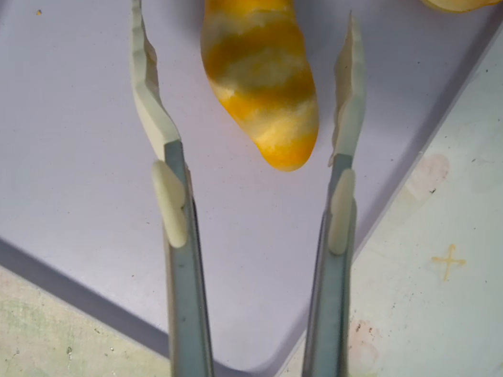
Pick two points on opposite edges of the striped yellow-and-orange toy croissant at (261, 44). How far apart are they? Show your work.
Real span ≈ 5.4 cm
Edge pixels: (202, 59), (301, 34)
Apparent span = √((301 − 202)² + (59 − 34)²) = 102 px
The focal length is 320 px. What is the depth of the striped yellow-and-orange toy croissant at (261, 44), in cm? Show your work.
Distance from the camera = focal length × real span / apparent span = 320 × 5.4 / 102 = 16.9 cm
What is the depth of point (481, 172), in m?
0.23
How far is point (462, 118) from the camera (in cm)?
22.3
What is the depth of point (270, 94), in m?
0.17
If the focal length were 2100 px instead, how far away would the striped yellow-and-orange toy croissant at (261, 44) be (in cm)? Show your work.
Distance from the camera = focal length × real span / apparent span = 2100 × 5.4 / 102 = 111.2 cm
